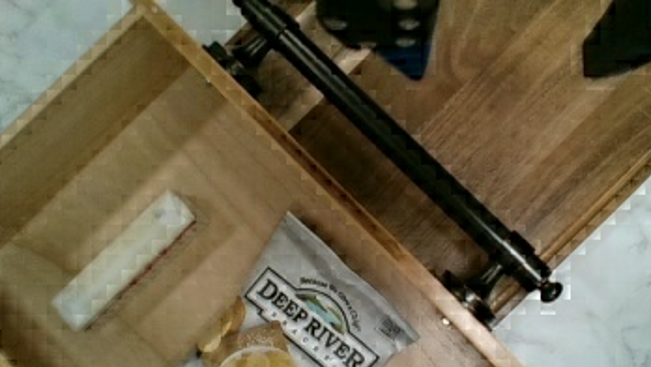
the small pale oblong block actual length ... 4.6 inches.
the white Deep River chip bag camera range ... 15.4 inches.
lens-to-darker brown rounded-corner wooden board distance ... 17.7 inches.
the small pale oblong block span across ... 1.2 inches.
